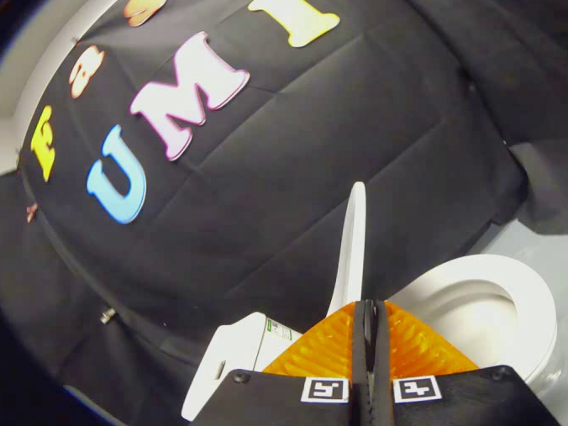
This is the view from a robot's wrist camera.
Pixel (204, 273) to the tank at (235, 353), how far?
A. 19.7 centimetres
B. 48.0 centimetres
C. 75.0 centimetres
D. 30.7 centimetres
B.
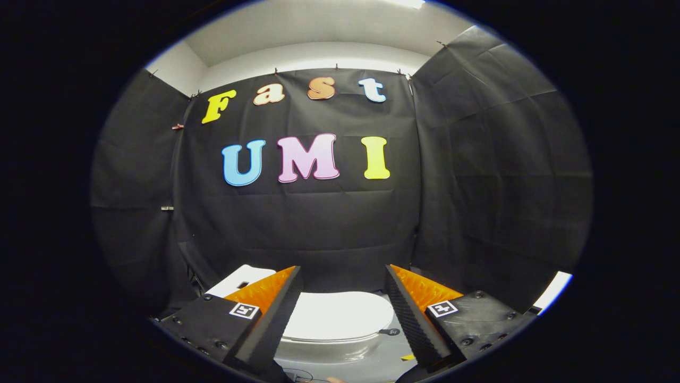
Pixel (435, 244) to pixel (376, 277), how far?
A. 65.1 centimetres
B. 30.2 centimetres
C. 44.3 centimetres
C.
